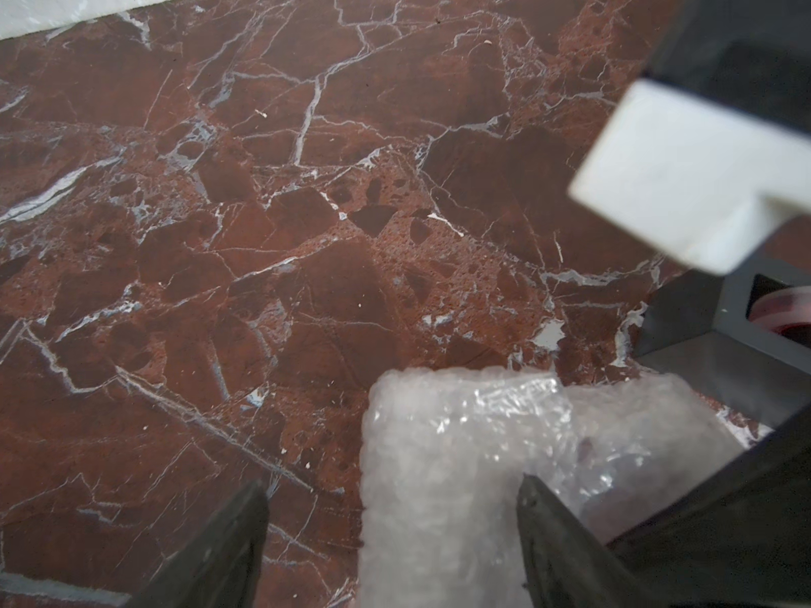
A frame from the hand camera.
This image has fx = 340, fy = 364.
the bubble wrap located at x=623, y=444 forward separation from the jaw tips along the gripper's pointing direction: 0.008 m.
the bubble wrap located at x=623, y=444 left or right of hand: Right.
